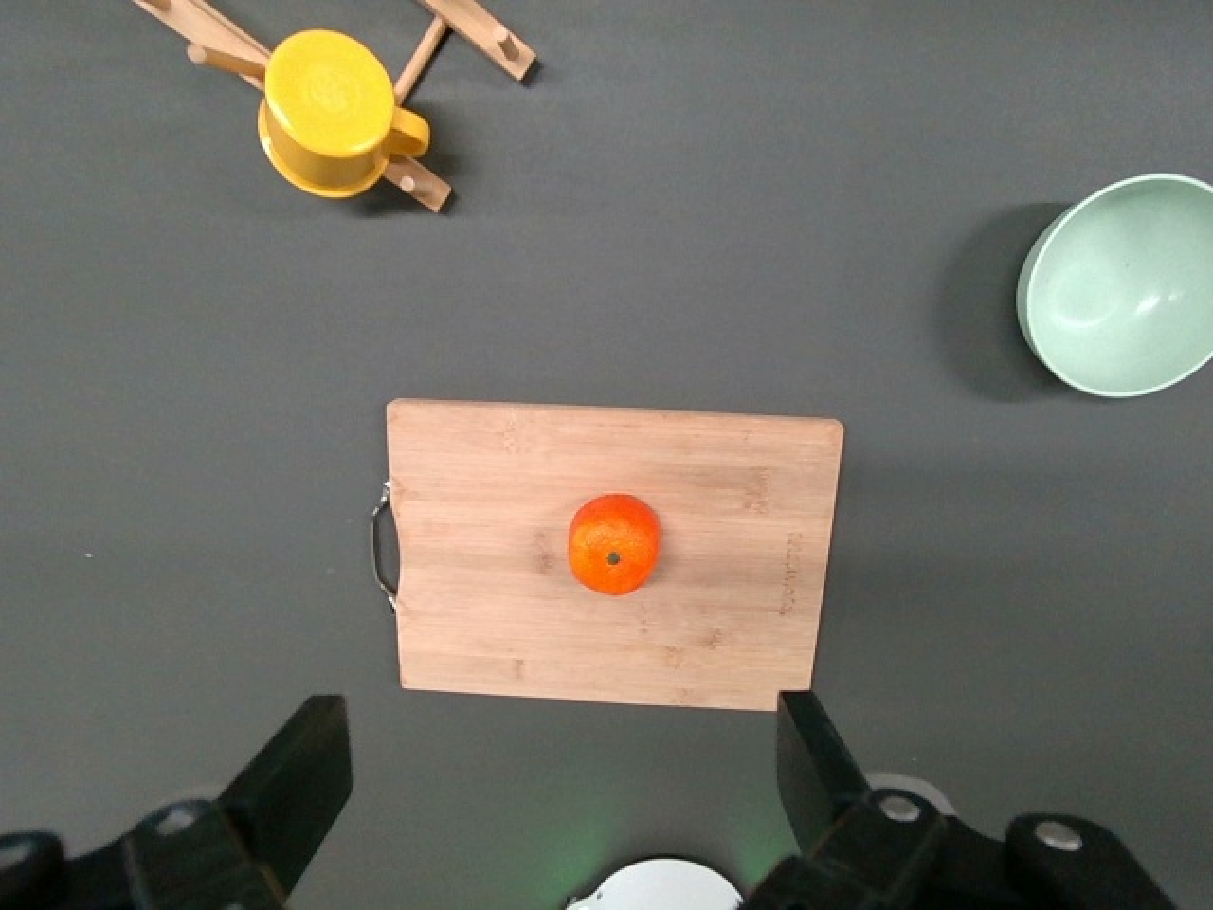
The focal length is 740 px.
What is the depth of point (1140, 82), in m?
0.467
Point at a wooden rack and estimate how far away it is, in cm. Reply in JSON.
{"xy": [486, 33], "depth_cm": 45.2}
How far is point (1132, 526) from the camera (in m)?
0.546
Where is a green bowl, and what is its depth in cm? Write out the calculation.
Position in the image: (1122, 287)
Edges: (1113, 184), (1113, 399)
Apparent span = 399 - 184 = 215 px
Physical span: about 13.3 cm
Distance = focal length * physical span / apparent span = 740 * 13.3 / 215 = 45.8 cm
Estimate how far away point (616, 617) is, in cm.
57.0
